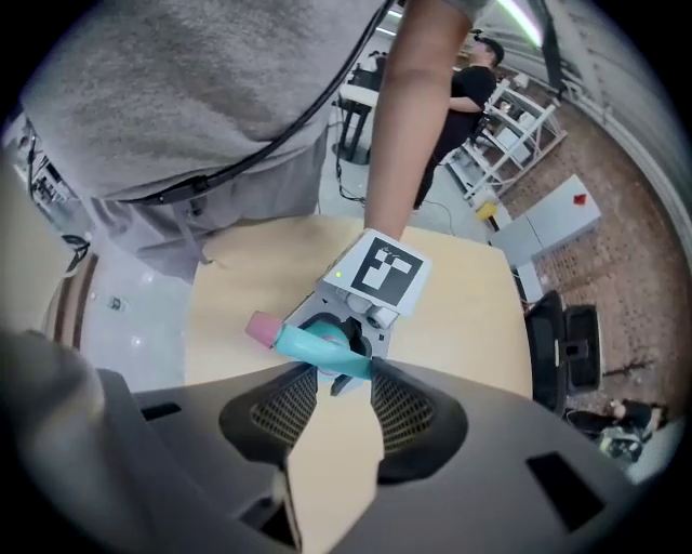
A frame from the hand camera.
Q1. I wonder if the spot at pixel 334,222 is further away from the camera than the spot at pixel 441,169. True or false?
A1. false

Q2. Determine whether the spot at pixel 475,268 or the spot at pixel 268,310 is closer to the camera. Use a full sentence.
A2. Of the spot at pixel 475,268 and the spot at pixel 268,310, the camera is closer to the spot at pixel 268,310.

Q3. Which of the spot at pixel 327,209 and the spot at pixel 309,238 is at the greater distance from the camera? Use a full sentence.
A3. Between the spot at pixel 327,209 and the spot at pixel 309,238, the greater distance from the camera belongs to the spot at pixel 327,209.

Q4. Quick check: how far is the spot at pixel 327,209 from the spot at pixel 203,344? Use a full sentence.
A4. As the crow flies, the spot at pixel 327,209 to the spot at pixel 203,344 is 1.449m.

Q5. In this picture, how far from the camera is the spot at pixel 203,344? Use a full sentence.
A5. The camera is separated from the spot at pixel 203,344 by 0.246m.

